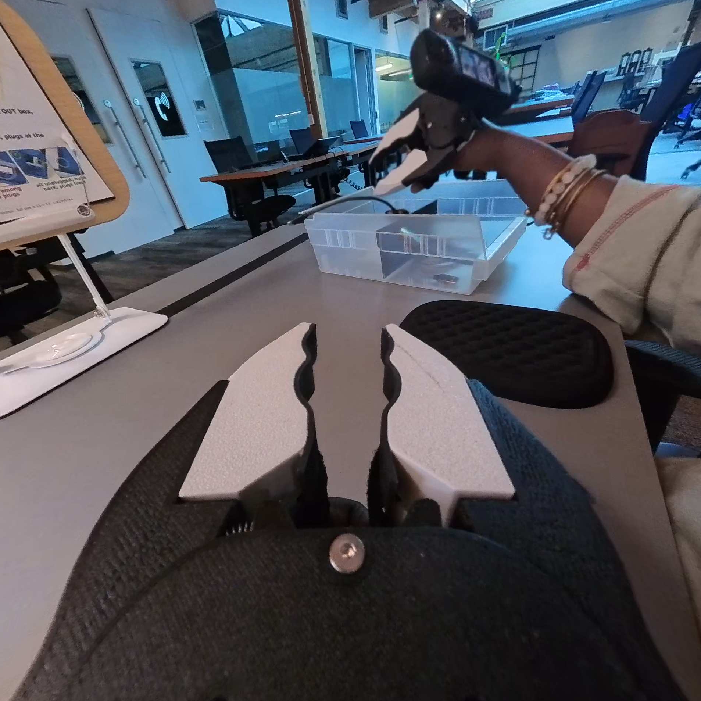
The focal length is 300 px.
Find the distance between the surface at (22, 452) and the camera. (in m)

0.268

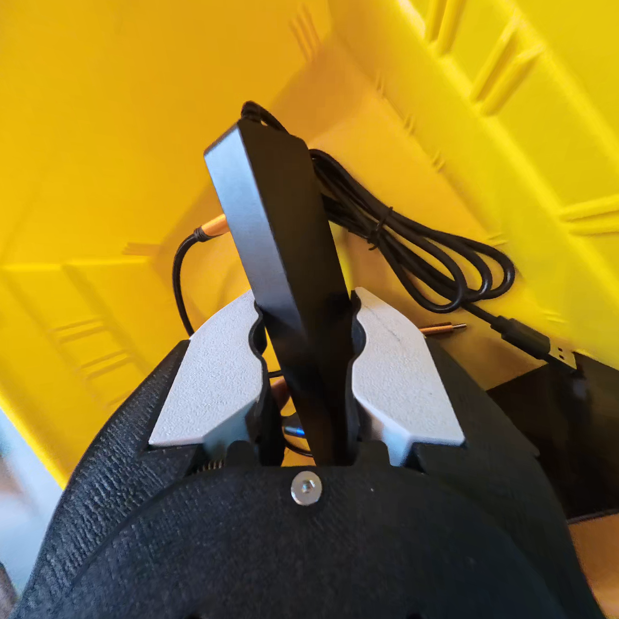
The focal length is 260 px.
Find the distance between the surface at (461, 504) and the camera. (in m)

0.047

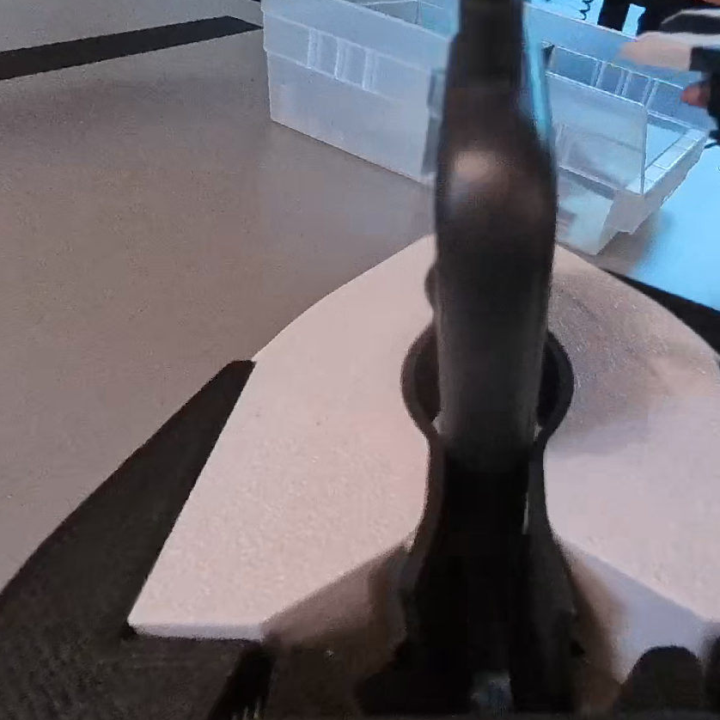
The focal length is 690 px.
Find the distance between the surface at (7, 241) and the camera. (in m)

0.352

